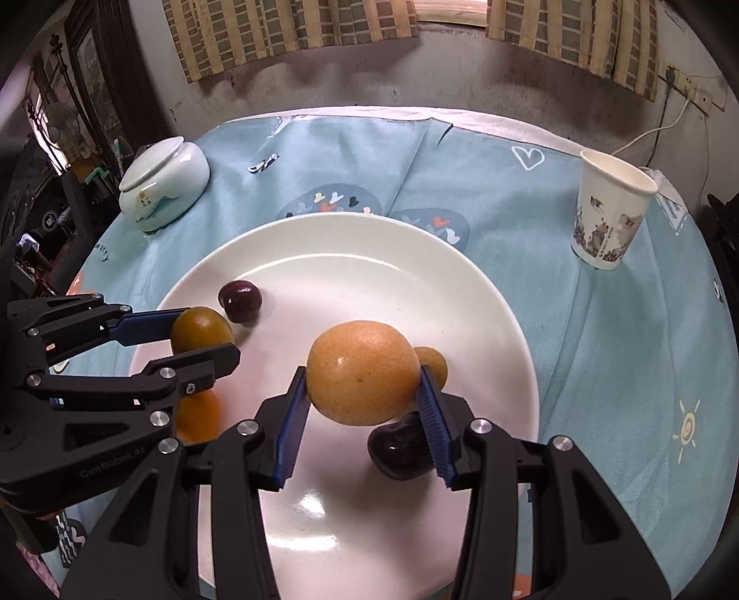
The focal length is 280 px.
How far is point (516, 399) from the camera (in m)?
0.120
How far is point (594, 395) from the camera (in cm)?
13.0
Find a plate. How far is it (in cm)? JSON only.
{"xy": [347, 532], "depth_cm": 11.3}
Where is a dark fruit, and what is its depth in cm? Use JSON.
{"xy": [239, 298], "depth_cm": 17.7}
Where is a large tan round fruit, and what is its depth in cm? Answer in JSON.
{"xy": [363, 371], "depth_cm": 9.7}
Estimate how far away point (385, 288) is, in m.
0.183
